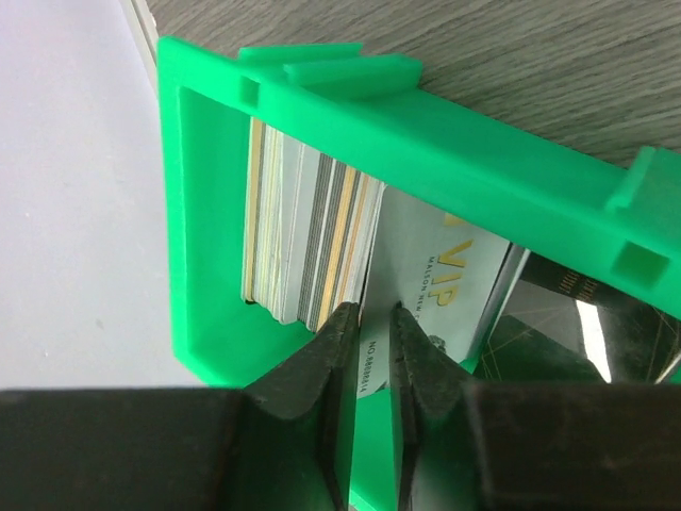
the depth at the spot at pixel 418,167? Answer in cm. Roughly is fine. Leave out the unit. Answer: 9
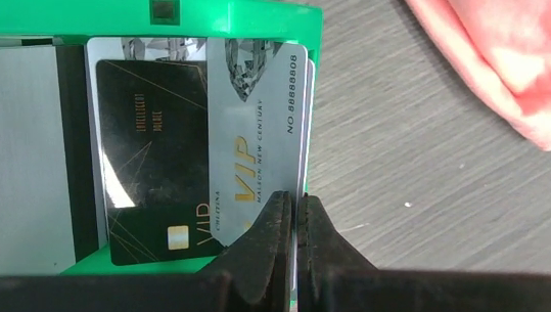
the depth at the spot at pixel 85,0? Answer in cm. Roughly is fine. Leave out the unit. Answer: 11
